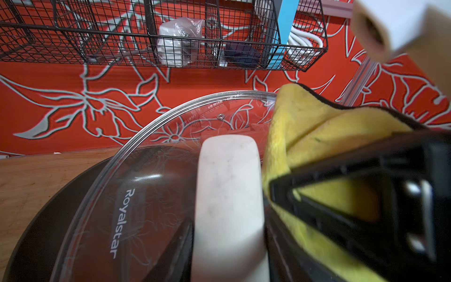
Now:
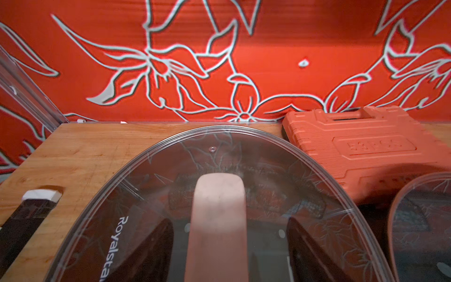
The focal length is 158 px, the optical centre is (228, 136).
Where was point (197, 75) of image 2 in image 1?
[130, 109]
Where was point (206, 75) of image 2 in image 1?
[138, 109]
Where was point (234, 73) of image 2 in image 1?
[160, 106]
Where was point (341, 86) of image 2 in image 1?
[237, 112]
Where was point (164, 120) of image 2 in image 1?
[101, 147]
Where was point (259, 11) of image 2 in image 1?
[171, 69]
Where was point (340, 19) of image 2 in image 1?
[223, 74]
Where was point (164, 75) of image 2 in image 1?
[100, 110]
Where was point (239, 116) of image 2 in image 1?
[171, 137]
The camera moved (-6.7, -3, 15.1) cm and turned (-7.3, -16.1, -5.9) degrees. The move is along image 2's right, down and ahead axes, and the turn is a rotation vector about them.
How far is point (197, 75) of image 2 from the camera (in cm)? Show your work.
Same point in image 1: (130, 109)
Lens distortion: small
With the camera's turn undone = (130, 109) rotated by (7.3, 16.1, 5.9) degrees = (185, 85)
Disparity in x = 185 − 197 = -12 px
Pixels from centre = 185 − 228 = -43 px
Depth = (focal length × move right − pixels from centre × move ahead) ÷ disparity = (158 × (-6.7) − (-43) × 15.1) ÷ (-12) = (-1058.6 − (-649.3)) ÷ (-12) = -409.3 ÷ (-12) = 34.1 cm
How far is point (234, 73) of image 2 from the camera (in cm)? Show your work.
Same point in image 1: (160, 106)
Lens distortion: small
With the camera's turn undone = (160, 106) rotated by (7.3, 16.1, 5.9) degrees = (211, 83)
Disparity in x = 211 − 234 = -23 px
Pixels from centre = 211 − 228 = -17 px
Depth = (focal length × move right − pixels from centre × move ahead) ÷ disparity = (158 × (-6.7) − (-17) × 15.1) ÷ (-23) = (-1058.6 − (-256.7)) ÷ (-23) = -801.9 ÷ (-23) = 34.9 cm
